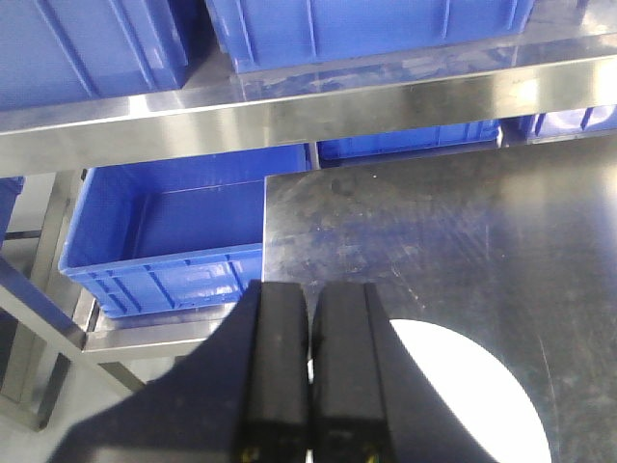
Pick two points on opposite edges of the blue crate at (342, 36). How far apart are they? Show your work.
Real size ≈ 28.1 cm
Edge pixels: (217, 36), (496, 36)
Apparent size = 496 - 217 = 279 px
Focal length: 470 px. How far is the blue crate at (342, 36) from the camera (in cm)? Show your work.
Distance = focal length · real size / apparent size = 470 · 28.1 / 279 = 47.3 cm
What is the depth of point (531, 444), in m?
0.287
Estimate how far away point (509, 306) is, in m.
0.404
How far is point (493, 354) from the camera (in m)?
0.378
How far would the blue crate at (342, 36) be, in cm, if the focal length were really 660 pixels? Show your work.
Distance = focal length · real size / apparent size = 660 · 28.1 / 279 = 66.5 cm
